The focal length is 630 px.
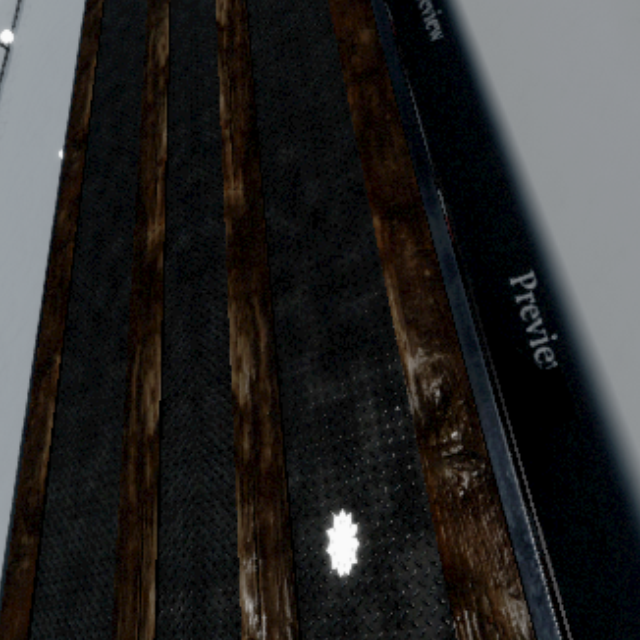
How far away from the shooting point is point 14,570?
266 cm

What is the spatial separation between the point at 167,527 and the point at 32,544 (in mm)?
732

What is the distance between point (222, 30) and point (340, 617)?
8.59ft

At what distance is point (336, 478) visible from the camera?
1.99 meters

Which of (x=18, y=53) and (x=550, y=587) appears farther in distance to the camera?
(x=18, y=53)

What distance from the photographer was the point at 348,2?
2557mm

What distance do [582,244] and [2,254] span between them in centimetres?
551

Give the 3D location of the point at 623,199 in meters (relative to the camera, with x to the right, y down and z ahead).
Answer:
(1.57, -0.66, 3.32)

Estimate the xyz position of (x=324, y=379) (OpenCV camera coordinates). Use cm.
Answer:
(1, 17, 211)

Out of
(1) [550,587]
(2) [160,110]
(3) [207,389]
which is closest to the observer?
(1) [550,587]

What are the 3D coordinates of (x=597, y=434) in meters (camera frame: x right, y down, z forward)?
(1.27, 0.49, 3.13)

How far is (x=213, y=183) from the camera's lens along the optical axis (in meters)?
2.72

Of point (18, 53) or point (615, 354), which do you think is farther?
point (18, 53)

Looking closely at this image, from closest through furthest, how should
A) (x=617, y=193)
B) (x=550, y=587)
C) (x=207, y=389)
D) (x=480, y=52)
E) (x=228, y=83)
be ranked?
(x=550, y=587), (x=207, y=389), (x=228, y=83), (x=617, y=193), (x=480, y=52)

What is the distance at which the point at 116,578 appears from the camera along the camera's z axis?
2.34 m

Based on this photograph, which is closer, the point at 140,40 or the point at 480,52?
the point at 140,40

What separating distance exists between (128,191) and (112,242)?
280 millimetres

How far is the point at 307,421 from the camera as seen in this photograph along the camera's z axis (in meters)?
2.10

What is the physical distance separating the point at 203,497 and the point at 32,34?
8079 millimetres

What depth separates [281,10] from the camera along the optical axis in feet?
9.29

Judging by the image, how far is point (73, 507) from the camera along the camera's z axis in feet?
8.52

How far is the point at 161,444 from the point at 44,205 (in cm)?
481

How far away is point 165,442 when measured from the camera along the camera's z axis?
2.42 metres
